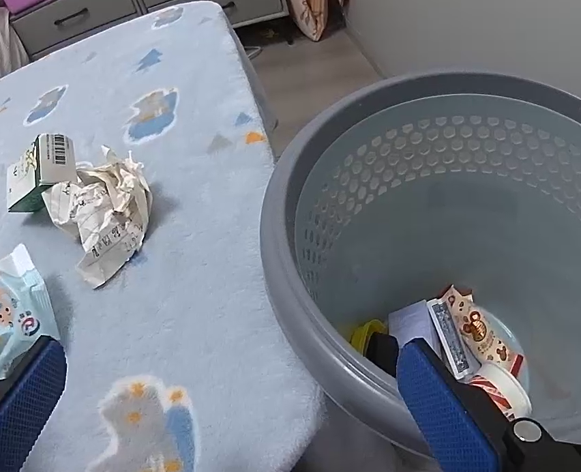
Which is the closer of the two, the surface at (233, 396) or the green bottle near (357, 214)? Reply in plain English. There isn't a green bottle in this view.
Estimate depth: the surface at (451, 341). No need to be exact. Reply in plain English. About 38 cm.
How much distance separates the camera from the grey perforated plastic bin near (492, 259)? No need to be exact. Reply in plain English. The camera is 37 cm from the grey perforated plastic bin near (492, 259).
